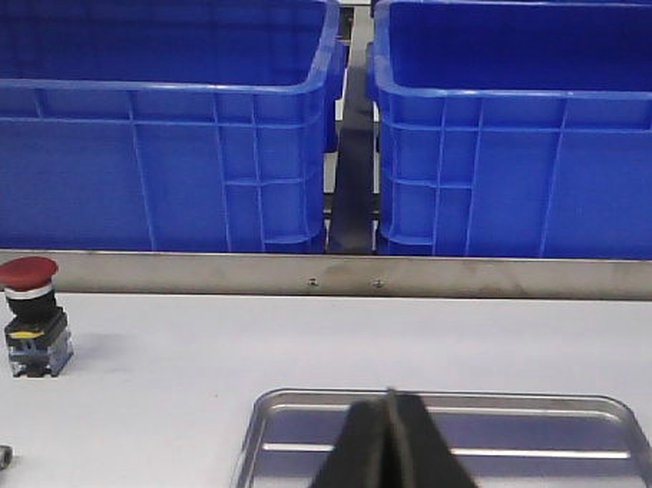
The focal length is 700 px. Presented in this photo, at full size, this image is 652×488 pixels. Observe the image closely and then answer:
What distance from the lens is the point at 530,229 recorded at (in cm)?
58.7

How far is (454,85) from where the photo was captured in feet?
2.747

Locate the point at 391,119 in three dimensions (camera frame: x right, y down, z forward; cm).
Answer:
(5.1, -9.6, 54.5)

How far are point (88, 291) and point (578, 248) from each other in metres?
0.424

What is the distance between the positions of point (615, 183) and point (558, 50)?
30.8cm

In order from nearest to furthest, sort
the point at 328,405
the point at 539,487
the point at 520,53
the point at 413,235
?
the point at 539,487 < the point at 328,405 < the point at 413,235 < the point at 520,53

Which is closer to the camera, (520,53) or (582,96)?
(582,96)

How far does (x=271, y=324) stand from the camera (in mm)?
560

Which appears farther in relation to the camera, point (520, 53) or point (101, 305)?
point (520, 53)

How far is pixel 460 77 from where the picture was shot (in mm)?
833

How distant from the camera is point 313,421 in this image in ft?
1.441

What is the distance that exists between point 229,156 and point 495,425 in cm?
29.2

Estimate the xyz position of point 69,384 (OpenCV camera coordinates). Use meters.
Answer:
(-0.172, 0.095, 0.490)

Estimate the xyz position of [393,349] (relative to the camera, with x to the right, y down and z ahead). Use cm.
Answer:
(5.0, 7.9, 52.2)

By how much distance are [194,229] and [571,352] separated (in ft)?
1.056

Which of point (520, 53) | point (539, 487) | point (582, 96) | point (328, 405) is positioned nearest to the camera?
point (539, 487)

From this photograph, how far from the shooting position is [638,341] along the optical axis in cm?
52.4

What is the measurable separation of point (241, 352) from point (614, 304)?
0.311 meters

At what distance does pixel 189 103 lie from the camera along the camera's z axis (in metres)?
0.549

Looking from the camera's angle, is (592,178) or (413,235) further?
(413,235)

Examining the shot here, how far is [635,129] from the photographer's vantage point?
0.532 meters

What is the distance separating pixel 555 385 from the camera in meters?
0.474

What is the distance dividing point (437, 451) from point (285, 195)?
0.500 metres
